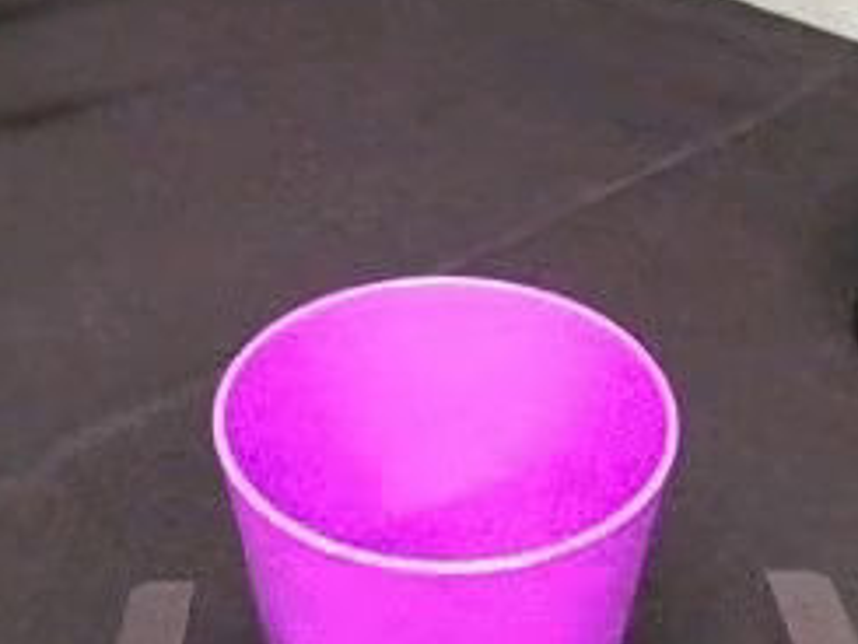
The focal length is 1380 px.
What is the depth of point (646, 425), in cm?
19.6
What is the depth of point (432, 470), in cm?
23.2
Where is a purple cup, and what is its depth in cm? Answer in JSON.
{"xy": [450, 575], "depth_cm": 16.1}
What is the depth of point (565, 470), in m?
0.22
